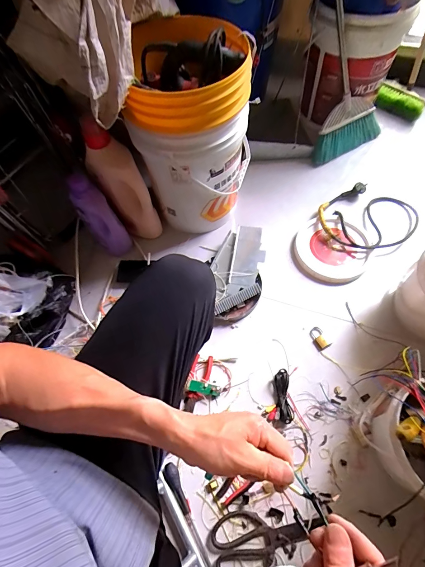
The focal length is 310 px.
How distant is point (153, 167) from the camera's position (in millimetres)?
762

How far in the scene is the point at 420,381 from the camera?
0.610 metres

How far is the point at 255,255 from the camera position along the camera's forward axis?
2.977 feet

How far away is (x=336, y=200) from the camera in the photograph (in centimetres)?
102.3

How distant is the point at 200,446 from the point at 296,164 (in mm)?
1049

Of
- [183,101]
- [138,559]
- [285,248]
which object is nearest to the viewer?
[138,559]

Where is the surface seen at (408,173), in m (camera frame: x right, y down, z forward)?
(1.016, -0.569, 1.594)

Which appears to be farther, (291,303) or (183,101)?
(291,303)

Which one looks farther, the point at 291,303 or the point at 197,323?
the point at 291,303

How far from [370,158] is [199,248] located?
117.8 centimetres

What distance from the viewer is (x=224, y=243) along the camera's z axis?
3.075 feet

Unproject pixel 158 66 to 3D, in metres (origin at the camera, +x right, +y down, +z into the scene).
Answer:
(-0.122, -0.493, 0.699)

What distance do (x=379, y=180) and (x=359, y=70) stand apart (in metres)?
0.807

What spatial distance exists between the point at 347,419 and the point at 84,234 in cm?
94.2

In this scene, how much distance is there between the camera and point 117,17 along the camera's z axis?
1.700 ft

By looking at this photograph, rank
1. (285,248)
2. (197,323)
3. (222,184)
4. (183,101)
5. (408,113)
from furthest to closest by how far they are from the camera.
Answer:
(408,113) > (285,248) > (222,184) > (183,101) > (197,323)

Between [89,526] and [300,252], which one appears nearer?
[89,526]

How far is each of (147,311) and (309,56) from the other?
40.20 inches

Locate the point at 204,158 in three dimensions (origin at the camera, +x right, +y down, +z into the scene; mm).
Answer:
(-19, -296, 726)

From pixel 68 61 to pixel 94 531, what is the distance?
68.8 centimetres

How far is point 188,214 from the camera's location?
3.025 ft

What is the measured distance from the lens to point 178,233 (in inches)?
39.28

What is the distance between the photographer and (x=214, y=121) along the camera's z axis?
646 millimetres
